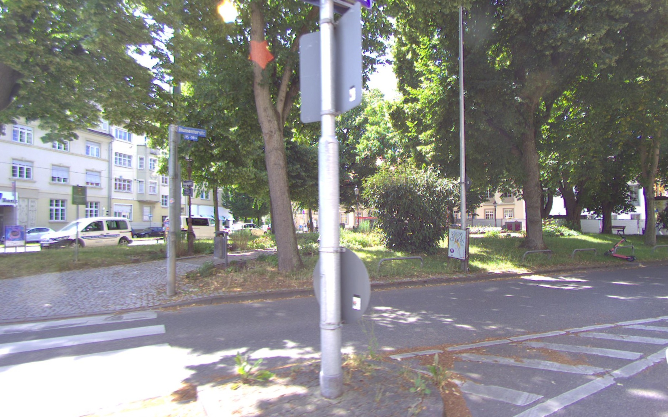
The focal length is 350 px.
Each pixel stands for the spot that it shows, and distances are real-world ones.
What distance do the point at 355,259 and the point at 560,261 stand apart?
25.9 feet

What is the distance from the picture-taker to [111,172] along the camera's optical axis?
1757 inches

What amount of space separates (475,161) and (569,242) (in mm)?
6198

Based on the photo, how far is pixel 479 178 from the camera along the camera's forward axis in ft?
60.6

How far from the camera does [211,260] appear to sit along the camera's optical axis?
966 centimetres

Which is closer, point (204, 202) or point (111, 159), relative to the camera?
point (111, 159)

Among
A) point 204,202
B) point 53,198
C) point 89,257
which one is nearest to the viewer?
point 89,257

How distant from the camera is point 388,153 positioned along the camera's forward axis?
3185 cm

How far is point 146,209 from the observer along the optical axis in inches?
1964

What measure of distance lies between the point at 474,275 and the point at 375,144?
24240 millimetres

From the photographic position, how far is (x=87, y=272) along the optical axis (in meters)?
8.56

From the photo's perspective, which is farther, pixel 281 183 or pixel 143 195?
pixel 143 195

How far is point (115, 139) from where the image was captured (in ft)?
149

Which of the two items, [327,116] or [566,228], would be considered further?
[566,228]

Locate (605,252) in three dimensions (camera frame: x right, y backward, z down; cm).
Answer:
(1161, -1494, 182)

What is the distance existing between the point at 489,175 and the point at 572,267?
19.7ft

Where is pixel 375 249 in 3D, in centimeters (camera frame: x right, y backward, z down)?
(147, -1244, 138)

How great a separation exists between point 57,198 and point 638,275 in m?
48.0

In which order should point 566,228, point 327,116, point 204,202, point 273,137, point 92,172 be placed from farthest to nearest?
1. point 204,202
2. point 92,172
3. point 566,228
4. point 273,137
5. point 327,116

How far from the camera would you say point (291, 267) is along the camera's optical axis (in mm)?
8965

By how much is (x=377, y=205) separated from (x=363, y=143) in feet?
65.2

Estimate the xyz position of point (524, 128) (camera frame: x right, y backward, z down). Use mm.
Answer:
(7129, -13147, -2861)

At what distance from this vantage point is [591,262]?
12614 mm
